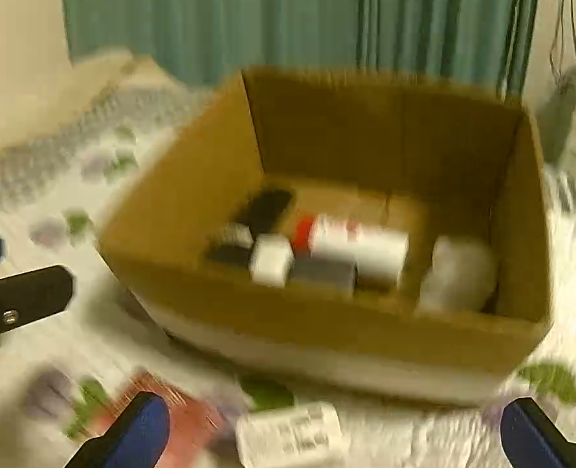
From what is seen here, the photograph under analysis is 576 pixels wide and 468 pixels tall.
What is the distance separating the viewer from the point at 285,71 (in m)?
0.287

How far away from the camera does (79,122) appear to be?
1.859 feet

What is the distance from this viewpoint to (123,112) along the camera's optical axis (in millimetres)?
584

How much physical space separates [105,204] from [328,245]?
0.778 ft

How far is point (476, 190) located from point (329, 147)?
0.125 metres

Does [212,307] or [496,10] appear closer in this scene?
[212,307]

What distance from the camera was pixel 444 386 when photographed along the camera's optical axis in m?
0.175

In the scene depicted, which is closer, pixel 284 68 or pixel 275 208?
pixel 284 68

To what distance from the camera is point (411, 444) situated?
191 mm

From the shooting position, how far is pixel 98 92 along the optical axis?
0.636 m

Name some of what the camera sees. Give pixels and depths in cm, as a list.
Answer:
- red flat packet (189,430): 20.9 cm
- white labelled box (289,436): 16.9 cm
- open cardboard box (338,329): 16.3 cm

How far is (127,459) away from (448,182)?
299 mm

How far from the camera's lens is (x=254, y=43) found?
144.7 cm

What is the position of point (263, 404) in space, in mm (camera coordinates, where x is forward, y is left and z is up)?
(223, 16, -101)

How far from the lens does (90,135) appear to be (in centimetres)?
49.6

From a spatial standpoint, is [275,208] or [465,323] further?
[275,208]

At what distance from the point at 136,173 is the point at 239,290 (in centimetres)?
28.8

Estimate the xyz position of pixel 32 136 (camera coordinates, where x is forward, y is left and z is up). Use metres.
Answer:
(0.511, 0.396, 0.159)
